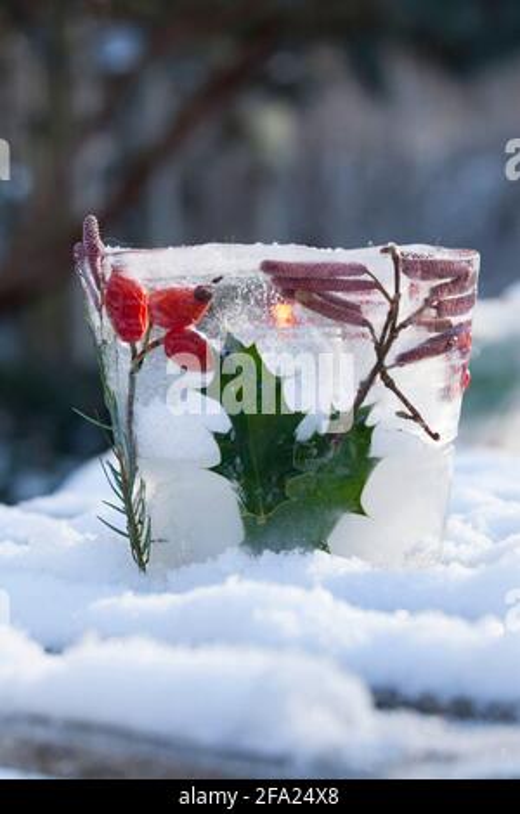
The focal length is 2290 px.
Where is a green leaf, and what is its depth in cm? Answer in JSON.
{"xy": [286, 463], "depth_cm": 75.3}
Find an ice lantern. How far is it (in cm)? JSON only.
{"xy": [279, 394], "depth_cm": 75.1}
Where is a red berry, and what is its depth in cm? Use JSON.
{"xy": [127, 307], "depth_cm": 76.2}
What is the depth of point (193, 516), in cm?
76.6
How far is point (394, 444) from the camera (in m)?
0.770
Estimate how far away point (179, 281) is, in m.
0.763
